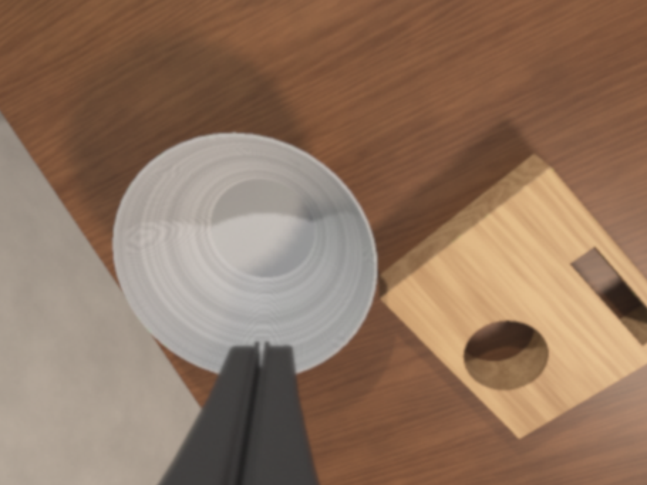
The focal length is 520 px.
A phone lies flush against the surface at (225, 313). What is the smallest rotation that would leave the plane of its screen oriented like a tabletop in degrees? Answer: ~52°
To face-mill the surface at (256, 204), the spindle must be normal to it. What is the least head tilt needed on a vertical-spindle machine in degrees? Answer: ~0°
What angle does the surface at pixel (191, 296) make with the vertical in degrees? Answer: ~37°
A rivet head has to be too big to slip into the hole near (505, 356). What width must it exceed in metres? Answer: ~0.04 m
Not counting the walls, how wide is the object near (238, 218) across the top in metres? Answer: ~0.12 m
